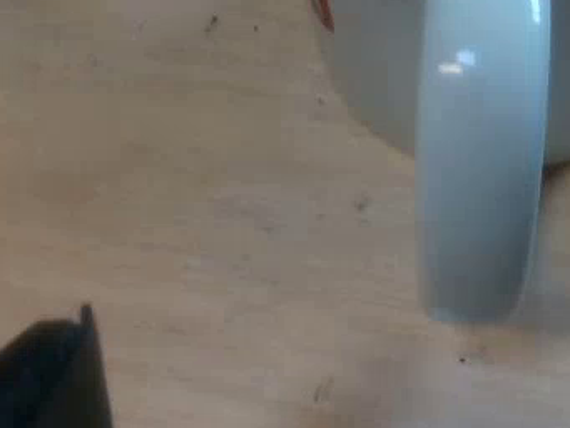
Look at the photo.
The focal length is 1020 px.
[request] Checking: how far is the loop handle at (482, 114) from my camera right now?
[reply] 12.6 centimetres.
[request] Checking: how far is pixel (365, 336) from my camera right now?
[reply] 19.6 centimetres.
[request] Checking: how far is pixel (485, 291) from my camera right now?
[reply] 14.3 centimetres.
[request] Checking: how far is pixel (24, 96) from my camera right now?
[reply] 23.5 centimetres.
[request] Checking: how far is pixel (440, 258) from my camera right now?
[reply] 13.8 centimetres.
[request] Checking: how far is pixel (134, 271) from my camera right now?
[reply] 21.1 centimetres.
[request] Of pixel (482, 30) and pixel (117, 116), which lies nearer to the camera?
[reply] Pixel (482, 30).
